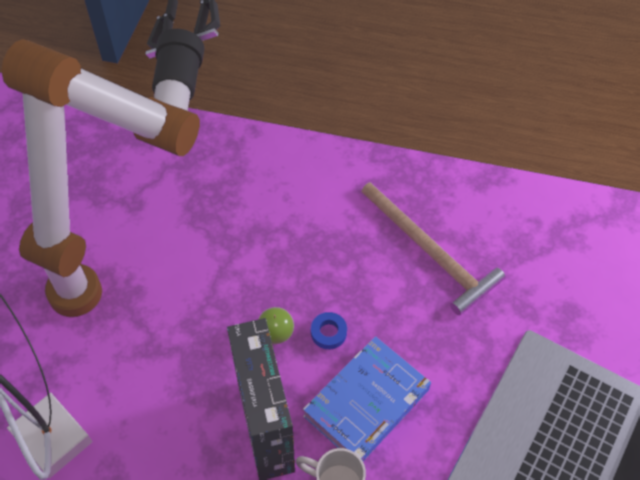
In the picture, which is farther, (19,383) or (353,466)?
(19,383)

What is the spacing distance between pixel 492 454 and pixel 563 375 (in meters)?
0.19

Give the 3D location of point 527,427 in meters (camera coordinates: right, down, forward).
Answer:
(0.328, 0.297, 1.323)

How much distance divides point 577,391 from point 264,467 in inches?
20.55

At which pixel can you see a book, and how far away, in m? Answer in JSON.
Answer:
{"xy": [367, 399], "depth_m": 1.324}

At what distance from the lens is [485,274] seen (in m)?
1.49

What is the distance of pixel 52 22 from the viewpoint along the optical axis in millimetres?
2693

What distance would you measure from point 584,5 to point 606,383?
1.76 m

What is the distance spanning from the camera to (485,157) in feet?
7.91

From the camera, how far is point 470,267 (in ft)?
4.90

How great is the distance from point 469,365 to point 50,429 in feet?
2.22

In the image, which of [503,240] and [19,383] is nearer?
[19,383]

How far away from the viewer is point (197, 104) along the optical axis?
8.239ft

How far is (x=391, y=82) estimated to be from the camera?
256.5cm

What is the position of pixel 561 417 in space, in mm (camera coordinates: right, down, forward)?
(385, 283, 1332)

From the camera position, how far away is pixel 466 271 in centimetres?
146.4

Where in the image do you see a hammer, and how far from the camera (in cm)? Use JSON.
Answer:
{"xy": [438, 254], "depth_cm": 148.0}

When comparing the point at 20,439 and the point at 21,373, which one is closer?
the point at 20,439

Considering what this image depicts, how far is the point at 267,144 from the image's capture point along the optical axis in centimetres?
164.0
